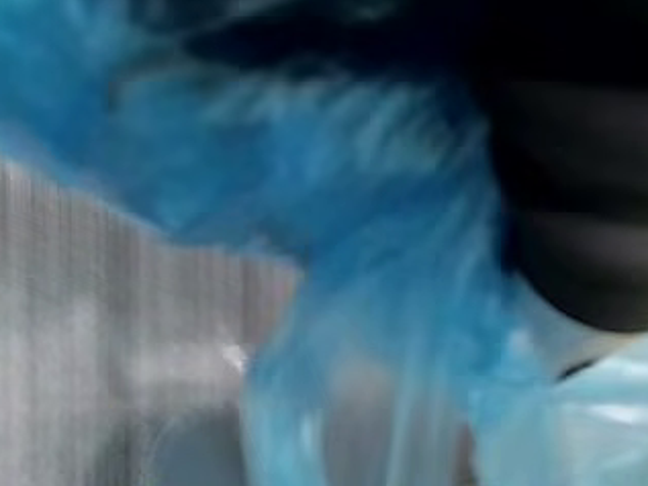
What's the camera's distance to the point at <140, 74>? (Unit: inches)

3.3 in.

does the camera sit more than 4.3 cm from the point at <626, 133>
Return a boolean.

true

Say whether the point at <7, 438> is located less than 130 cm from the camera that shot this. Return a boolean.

true

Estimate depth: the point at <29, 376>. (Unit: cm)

55.6 cm, roughly.

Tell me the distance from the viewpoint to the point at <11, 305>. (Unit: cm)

Depth: 55.8 cm.

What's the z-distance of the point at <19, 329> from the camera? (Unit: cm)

Close to 55.8 cm.

